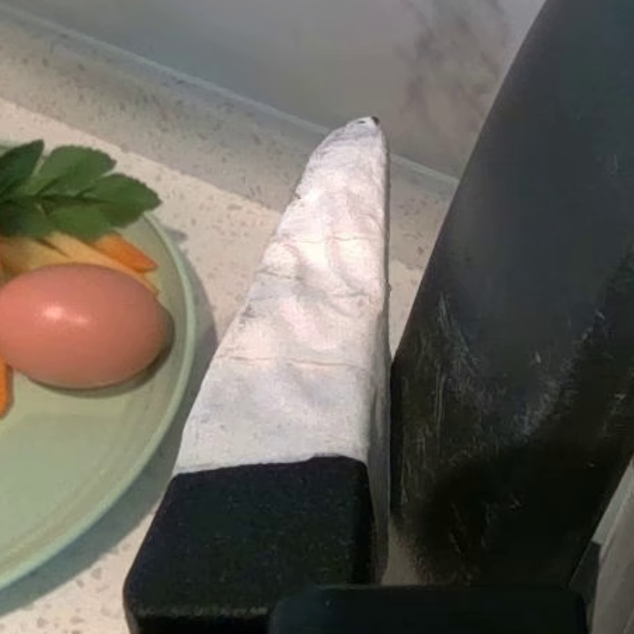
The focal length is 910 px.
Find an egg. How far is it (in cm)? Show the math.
Pixel: (73, 319)
Opposite edges: (77, 264), (77, 387)
Span in pixels = 387 - 264 = 123 px
Actual span ~ 4.4 cm
Distance from the camera = focal length * actual span / span in pixels = 910 * 4.4 / 123 = 32.6 cm
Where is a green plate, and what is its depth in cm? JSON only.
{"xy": [4, 487], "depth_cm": 30.5}
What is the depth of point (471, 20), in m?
0.328
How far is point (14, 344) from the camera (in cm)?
31.6
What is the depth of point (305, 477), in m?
0.080
